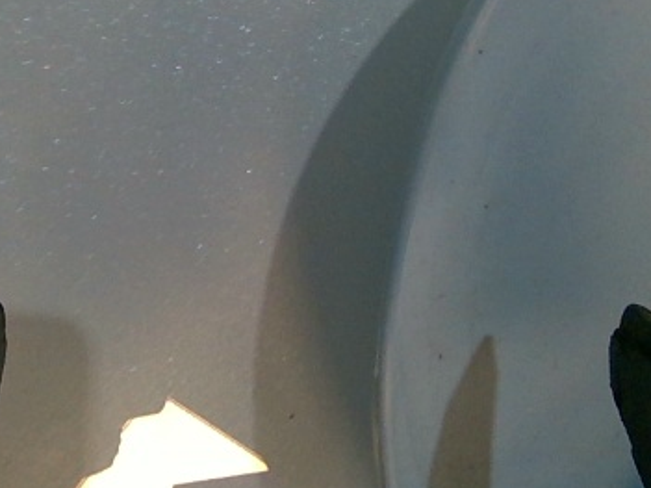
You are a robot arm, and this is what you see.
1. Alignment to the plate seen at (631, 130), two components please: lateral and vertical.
2.3in to the right / 0.5in up.
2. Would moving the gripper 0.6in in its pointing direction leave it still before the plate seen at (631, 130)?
Yes.
